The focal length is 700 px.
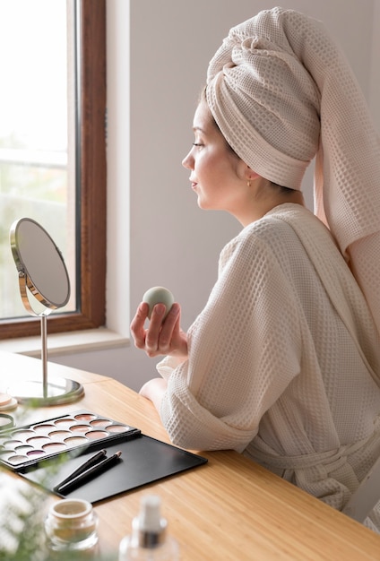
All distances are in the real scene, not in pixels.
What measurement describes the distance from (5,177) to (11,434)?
1.36 m

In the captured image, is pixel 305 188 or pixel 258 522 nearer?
pixel 258 522

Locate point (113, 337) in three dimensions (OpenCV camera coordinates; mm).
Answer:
(-271, 201, 2484)

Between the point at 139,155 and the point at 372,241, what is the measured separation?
1297mm

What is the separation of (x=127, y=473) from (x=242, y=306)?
1.06 feet

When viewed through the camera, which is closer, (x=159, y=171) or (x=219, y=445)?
(x=219, y=445)

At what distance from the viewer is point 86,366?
7.95ft

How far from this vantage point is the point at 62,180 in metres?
2.52

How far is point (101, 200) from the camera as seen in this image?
2.53 m

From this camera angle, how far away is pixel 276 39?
1.28 m

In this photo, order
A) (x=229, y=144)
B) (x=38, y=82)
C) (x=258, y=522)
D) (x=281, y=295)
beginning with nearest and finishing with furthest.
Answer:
(x=258, y=522), (x=281, y=295), (x=229, y=144), (x=38, y=82)

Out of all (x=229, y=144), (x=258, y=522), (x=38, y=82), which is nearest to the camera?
(x=258, y=522)

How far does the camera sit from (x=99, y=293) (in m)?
2.58

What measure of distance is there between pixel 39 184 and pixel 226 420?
155cm

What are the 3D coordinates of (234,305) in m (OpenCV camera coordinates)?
(0.07, 0.04, 1.16)

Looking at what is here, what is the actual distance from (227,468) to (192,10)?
180 cm

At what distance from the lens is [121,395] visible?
152 centimetres

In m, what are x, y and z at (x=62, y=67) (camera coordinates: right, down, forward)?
(-0.45, -0.75, 2.46)

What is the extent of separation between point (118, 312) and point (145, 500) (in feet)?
6.33

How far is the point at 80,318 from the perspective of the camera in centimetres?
256

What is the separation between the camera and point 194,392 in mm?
1186

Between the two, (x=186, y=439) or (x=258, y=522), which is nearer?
(x=258, y=522)

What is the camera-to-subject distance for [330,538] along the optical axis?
92cm
